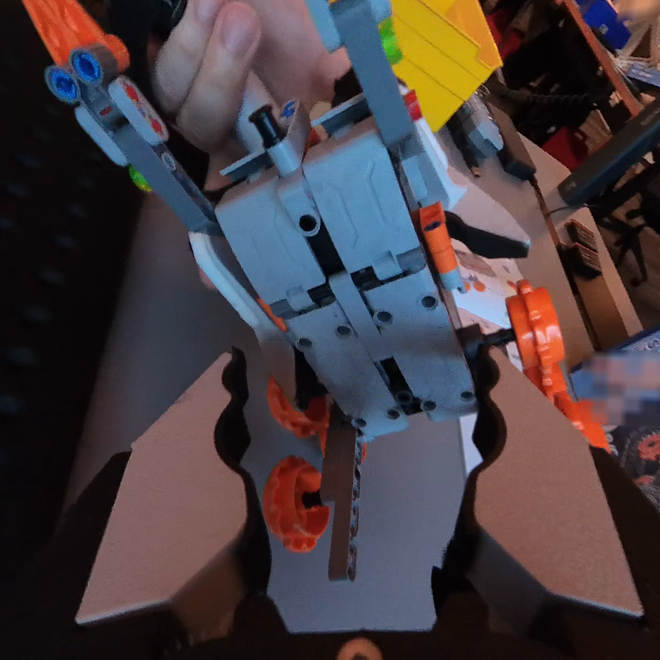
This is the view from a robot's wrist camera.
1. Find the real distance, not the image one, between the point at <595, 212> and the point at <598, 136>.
139.4 cm
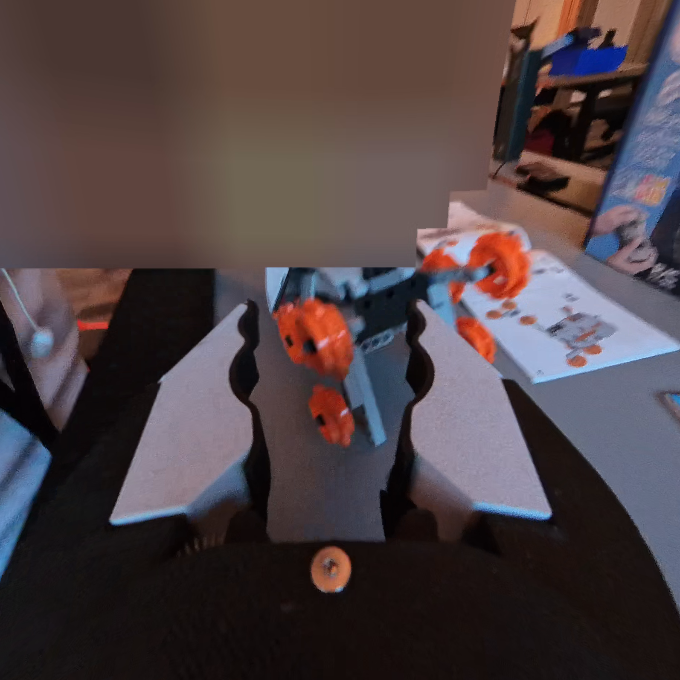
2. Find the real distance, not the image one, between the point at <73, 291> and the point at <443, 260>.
237.1 cm
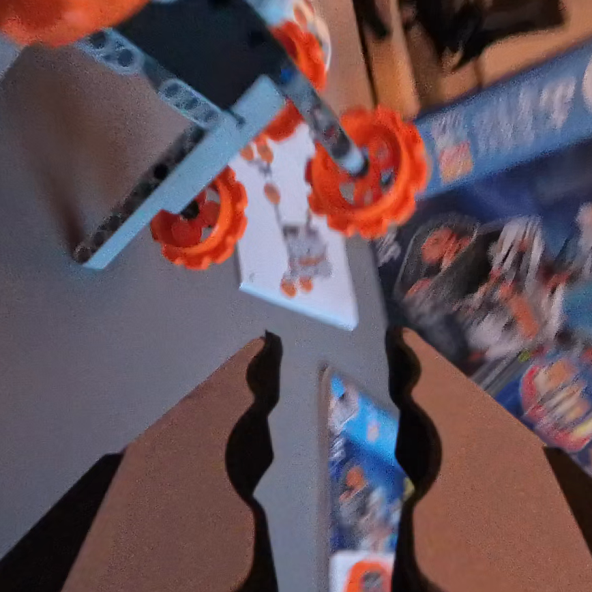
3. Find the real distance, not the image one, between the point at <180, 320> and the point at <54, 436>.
7.5 cm
